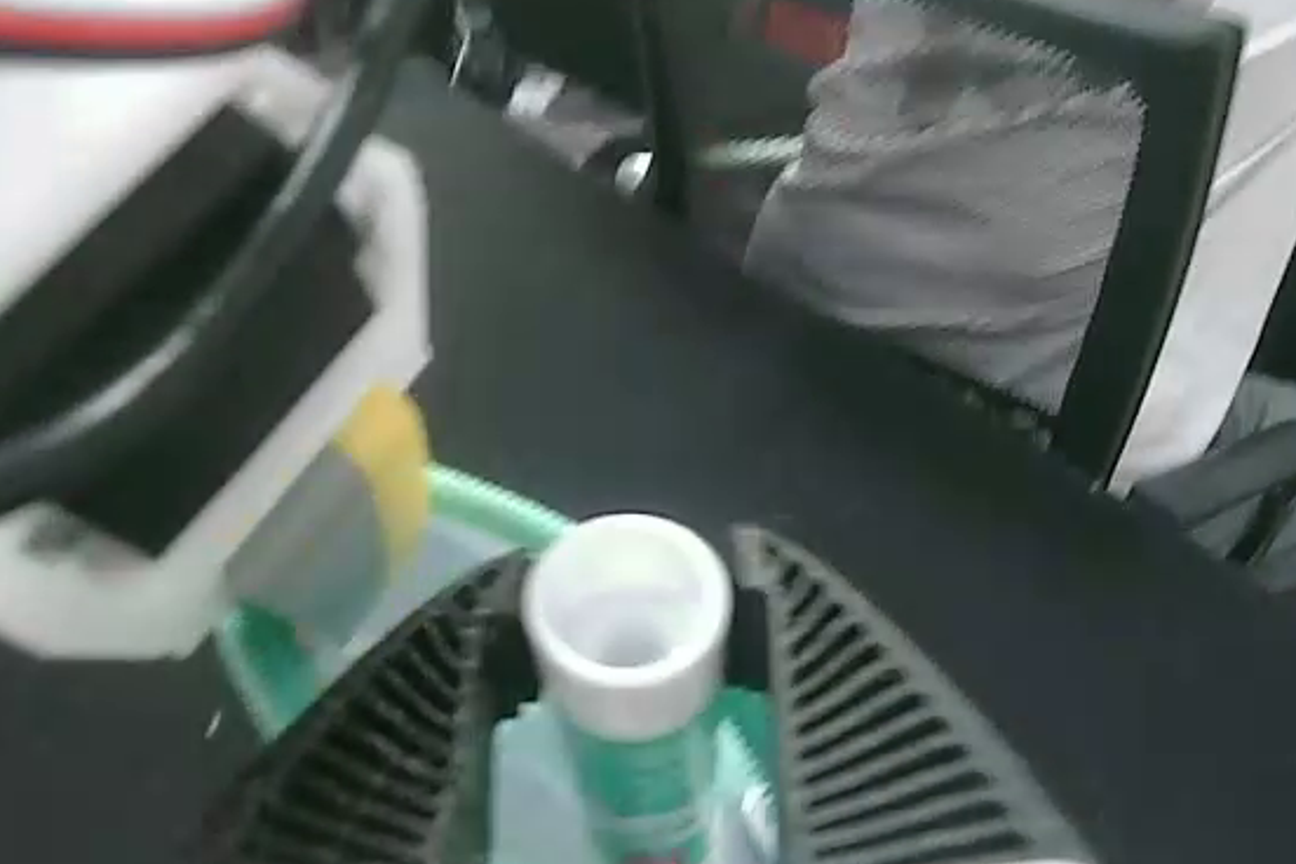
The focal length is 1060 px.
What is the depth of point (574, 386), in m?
0.435
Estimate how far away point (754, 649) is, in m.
0.121
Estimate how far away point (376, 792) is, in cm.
9.2
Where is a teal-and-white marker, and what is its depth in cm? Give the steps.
Location: (630, 592)
Endpoints: (548, 698), (712, 698)
Size in pixels = 712 - 548 = 164 px
Actual size ~ 1.8 cm
Depth = focal length * actual size / size in pixels = 1060 * 1.8 / 164 = 11.6 cm
